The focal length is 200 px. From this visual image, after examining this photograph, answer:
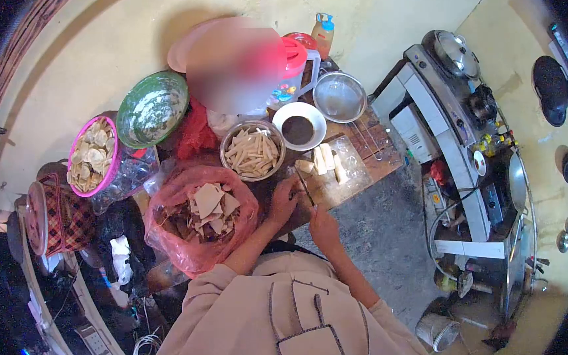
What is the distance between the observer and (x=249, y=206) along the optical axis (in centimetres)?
49.3

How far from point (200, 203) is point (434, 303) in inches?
81.02

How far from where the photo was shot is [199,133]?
1.729ft

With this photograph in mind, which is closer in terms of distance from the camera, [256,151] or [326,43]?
[256,151]

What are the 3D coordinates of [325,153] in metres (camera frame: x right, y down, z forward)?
(0.120, -0.071, 0.584)

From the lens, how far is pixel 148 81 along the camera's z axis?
472mm

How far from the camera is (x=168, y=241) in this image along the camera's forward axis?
468 mm

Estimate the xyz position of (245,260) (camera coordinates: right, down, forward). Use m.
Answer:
(-0.090, 0.193, 0.441)

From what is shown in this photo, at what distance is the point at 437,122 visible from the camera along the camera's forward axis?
0.937 metres

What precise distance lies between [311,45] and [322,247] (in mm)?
595

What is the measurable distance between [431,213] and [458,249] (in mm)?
411

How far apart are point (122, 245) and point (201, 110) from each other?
0.464 meters

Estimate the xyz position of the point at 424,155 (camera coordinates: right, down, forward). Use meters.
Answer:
(1.092, -0.173, 1.305)

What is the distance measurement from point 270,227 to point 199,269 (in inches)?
8.97

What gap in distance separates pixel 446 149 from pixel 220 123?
1.245 m

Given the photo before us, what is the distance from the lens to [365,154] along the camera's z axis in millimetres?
628

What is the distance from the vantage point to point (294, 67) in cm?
45.2

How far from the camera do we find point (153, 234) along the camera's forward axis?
1.521 feet

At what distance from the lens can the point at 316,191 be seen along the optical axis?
1.878 ft
